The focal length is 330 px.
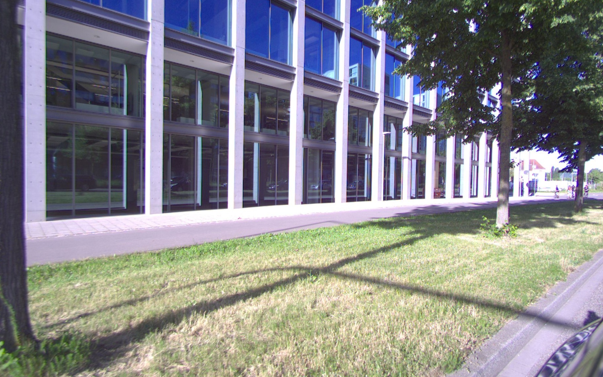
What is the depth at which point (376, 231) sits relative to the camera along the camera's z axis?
9.30 metres

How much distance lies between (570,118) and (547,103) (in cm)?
122

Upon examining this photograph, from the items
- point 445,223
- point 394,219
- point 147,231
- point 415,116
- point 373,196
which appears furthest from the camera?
point 415,116

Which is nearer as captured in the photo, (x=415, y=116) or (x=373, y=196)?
(x=373, y=196)

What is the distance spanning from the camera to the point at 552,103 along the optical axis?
15.4 m

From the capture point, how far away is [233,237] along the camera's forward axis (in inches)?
339

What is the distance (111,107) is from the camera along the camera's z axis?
14011 millimetres

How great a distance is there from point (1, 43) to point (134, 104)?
15361mm

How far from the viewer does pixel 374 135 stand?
2310 centimetres

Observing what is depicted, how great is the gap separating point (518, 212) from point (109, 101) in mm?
18800

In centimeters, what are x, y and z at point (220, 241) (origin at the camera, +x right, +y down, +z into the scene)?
(-203, 127, 831)

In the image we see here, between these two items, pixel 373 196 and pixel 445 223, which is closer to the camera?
pixel 445 223

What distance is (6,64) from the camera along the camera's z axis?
2105 millimetres

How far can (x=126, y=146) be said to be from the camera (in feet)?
47.0

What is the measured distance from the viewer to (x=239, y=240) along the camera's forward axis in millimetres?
8390

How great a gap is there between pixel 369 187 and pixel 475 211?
1233 cm

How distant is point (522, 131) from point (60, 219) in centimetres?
2176

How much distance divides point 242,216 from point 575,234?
10.4 metres

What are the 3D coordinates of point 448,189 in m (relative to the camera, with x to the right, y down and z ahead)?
(13.43, 0.05, 30.66)

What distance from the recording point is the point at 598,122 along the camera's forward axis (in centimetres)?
1509

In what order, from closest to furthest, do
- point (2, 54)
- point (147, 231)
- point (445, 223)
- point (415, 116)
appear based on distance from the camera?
point (2, 54)
point (147, 231)
point (445, 223)
point (415, 116)

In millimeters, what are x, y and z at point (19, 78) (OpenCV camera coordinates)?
(-1841, -691, 2153)

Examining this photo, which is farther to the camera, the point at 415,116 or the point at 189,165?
the point at 415,116
